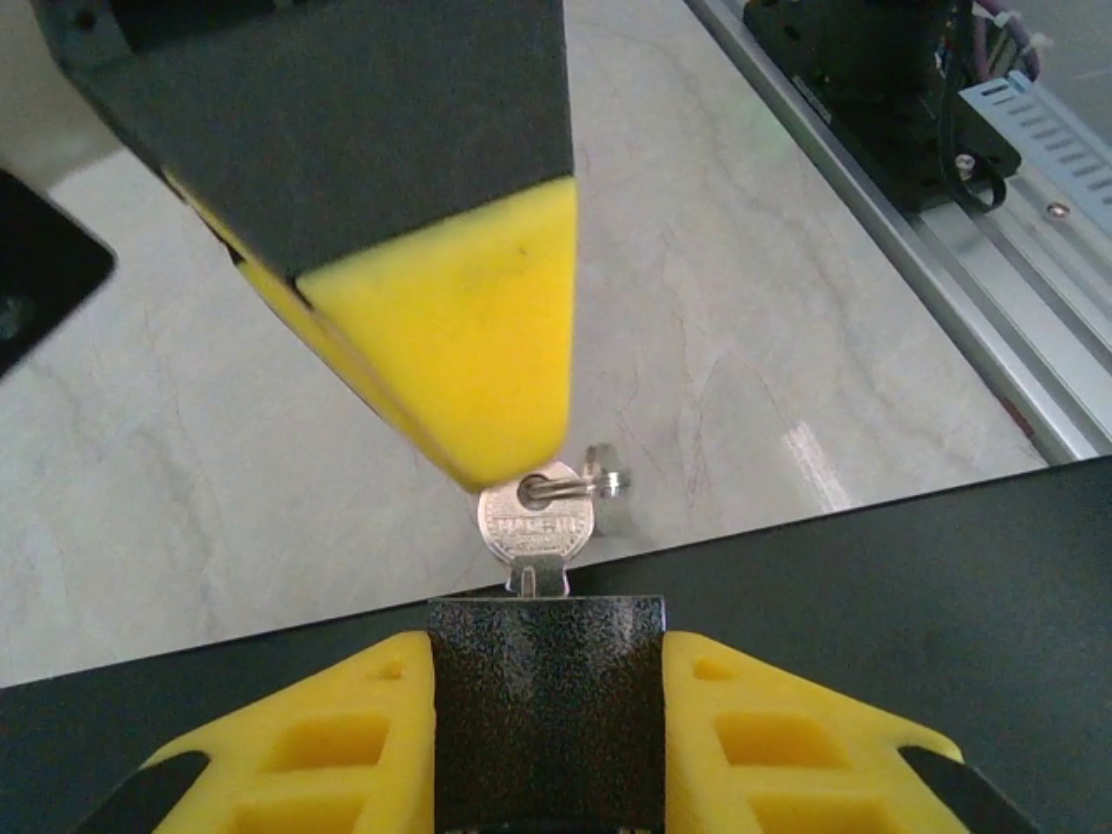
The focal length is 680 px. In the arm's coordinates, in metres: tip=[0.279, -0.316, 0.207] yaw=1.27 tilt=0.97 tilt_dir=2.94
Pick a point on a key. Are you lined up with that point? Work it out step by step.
Key: pixel (534, 534)
Going straight down, the gripper lands at: (551, 677)
Error right in the image: about -0.002 m
Error up in the image: about 0.018 m
Image right, in the arm's axes = (cos(yaw), sin(yaw)) = (cos(1.27), sin(1.27)) = (0.296, 0.955)
Image up, in the arm's axes = (-sin(yaw), cos(yaw)) = (-0.955, 0.296)
Move = error right * image right + error up * image up = -0.002 * (0.296, 0.955) + 0.018 * (-0.955, 0.296) = (-0.018, 0.003) m
Goal = tip + move = (0.279, -0.316) + (-0.018, 0.003) = (0.261, -0.313) m
Length of the move = sqrt((-0.018)^2 + 0.003^2) = 0.018 m
Lined up (within 0.02 m)? 0.018 < 0.02, so yes
